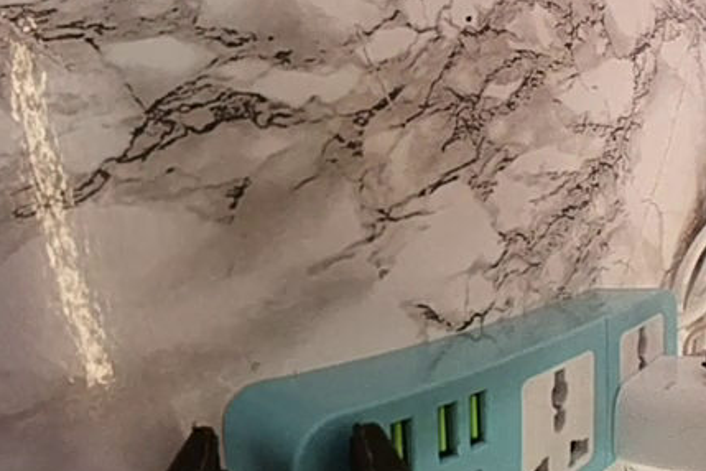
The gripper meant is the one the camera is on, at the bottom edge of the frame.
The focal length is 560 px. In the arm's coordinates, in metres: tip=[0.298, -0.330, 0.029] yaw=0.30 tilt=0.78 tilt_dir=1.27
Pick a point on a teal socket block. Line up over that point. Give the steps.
Teal socket block: pixel (285, 430)
Spot straight below the gripper: (289, 450)
Error right in the picture ≈ -0.002 m
Error up in the picture ≈ 0.005 m
Picture right, in the arm's axes = (cos(yaw), sin(yaw)) = (cos(0.30), sin(0.30)) = (0.955, 0.296)
Picture up, in the arm's axes = (-sin(yaw), cos(yaw)) = (-0.296, 0.955)
Move = error right * picture right + error up * picture up = -0.002 * (0.955, 0.296) + 0.005 * (-0.296, 0.955) = (-0.003, 0.004) m
New position = tip + move = (0.298, -0.330) + (-0.003, 0.004) = (0.295, -0.326) m
Distance to move = sqrt((-0.003)^2 + 0.004^2) = 0.005 m
Already lined up (within 0.02 m)? 0.005 < 0.02, so yes
